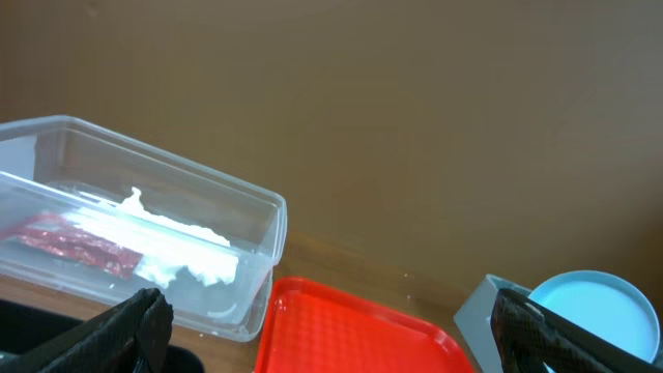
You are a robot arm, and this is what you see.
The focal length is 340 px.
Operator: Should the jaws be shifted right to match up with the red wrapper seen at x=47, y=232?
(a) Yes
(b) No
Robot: b
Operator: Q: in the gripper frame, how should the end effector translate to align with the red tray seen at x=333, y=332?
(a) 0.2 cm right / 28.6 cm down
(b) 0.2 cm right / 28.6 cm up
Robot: a
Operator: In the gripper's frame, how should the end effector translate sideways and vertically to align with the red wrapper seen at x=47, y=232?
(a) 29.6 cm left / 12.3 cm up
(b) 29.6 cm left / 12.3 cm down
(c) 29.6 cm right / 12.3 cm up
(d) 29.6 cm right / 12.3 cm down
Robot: b
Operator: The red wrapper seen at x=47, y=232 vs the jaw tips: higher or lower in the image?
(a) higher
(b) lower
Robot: a
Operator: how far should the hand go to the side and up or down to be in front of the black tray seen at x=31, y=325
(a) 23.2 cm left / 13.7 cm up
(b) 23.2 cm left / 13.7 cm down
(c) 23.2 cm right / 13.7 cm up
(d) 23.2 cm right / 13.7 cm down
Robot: b
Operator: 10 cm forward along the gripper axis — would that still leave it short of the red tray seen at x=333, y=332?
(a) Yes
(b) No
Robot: a
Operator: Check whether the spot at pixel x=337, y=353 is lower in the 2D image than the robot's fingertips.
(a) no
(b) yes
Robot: b
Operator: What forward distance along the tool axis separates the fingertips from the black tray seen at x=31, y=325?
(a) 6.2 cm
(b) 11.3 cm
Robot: b
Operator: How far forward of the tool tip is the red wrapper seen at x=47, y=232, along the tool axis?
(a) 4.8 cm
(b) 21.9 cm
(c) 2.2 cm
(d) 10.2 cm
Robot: b
